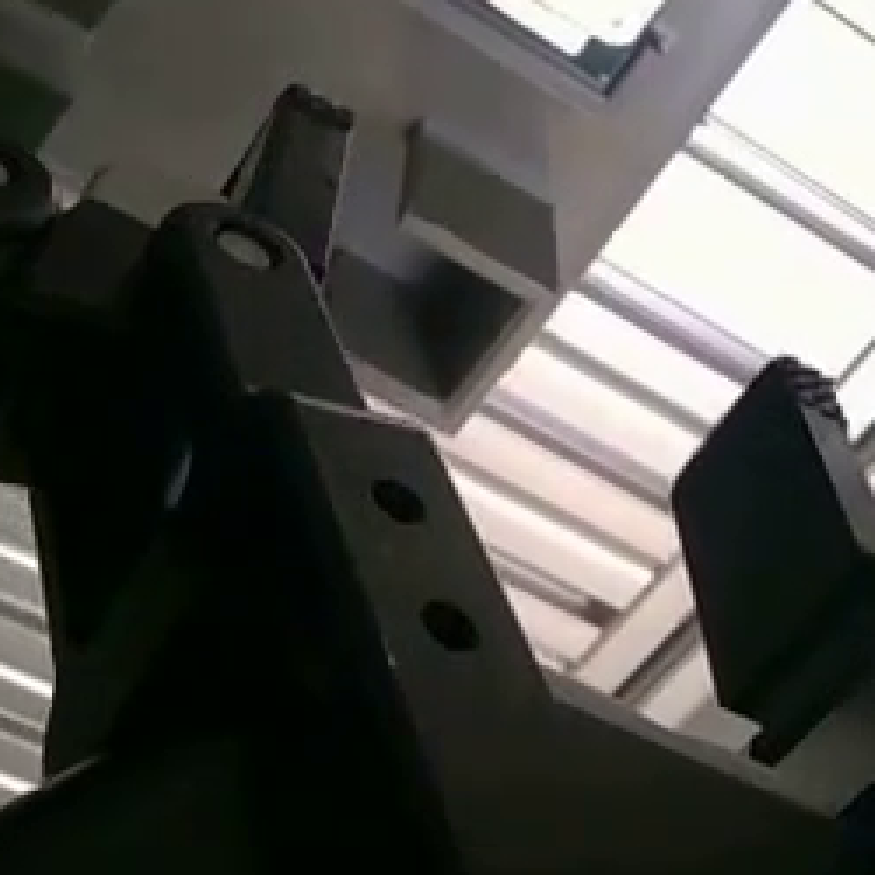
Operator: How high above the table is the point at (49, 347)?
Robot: It's 7.0 in up.
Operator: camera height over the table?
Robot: The camera is at 10.2 in.
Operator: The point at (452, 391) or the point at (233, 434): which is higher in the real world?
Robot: The point at (233, 434) is higher.
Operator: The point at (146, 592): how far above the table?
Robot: Its height is 7.6 in.
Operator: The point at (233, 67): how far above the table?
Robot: It's 0.0 in up.
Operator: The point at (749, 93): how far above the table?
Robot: Its height is 0.0 in.
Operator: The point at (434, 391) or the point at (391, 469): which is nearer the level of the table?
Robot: The point at (434, 391) is lower.
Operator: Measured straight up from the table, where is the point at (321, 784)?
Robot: It's 8.3 in up.
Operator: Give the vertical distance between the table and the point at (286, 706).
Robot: It's 8.0 in up.
